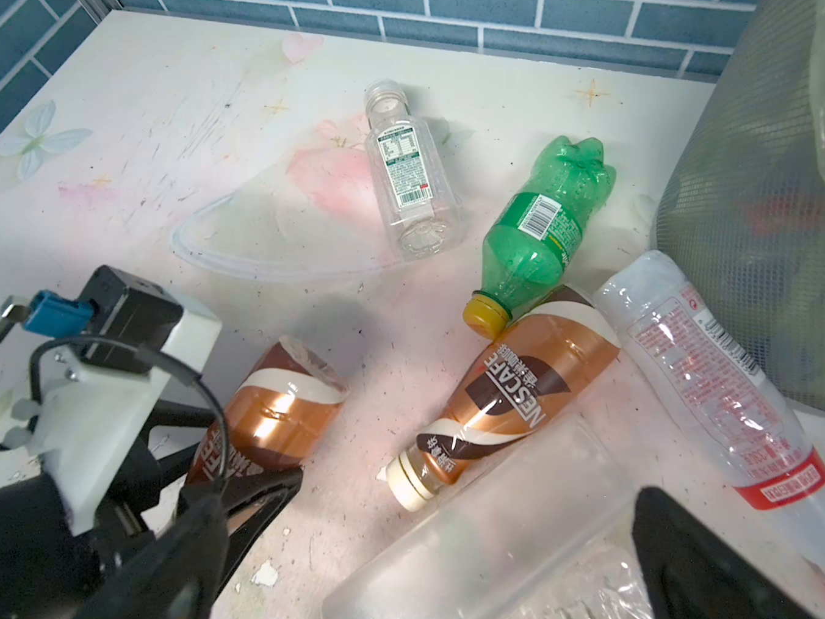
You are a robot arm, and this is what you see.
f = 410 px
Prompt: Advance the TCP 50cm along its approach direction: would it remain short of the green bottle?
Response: No

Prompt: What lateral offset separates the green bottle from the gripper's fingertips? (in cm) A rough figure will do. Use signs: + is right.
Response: 8

